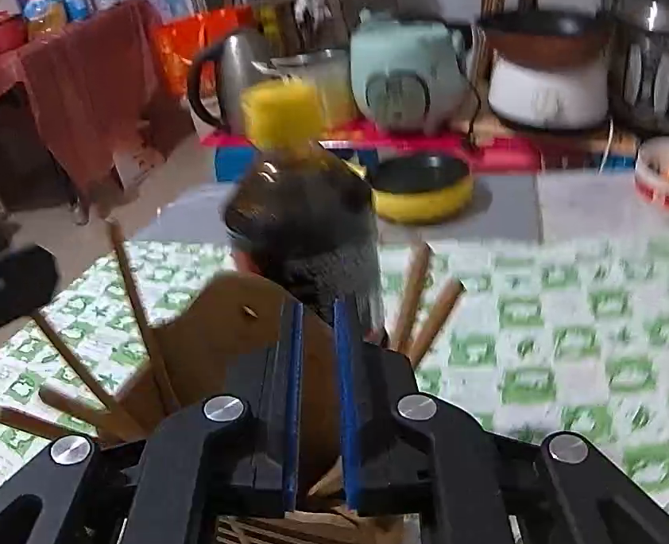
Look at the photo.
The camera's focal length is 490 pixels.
- Does the surface at (9,282) appear deeper in the image than the surface at (133,170)? Reply YES or NO.
- NO.
- Tell me how far into the scene the surface at (618,434) sits, measured from the camera. Reply in plain English.
- The depth is 31.0 cm.
- Is the surface at (546,223) more remote from the camera than the surface at (311,521)? Reply YES or NO.
- YES.
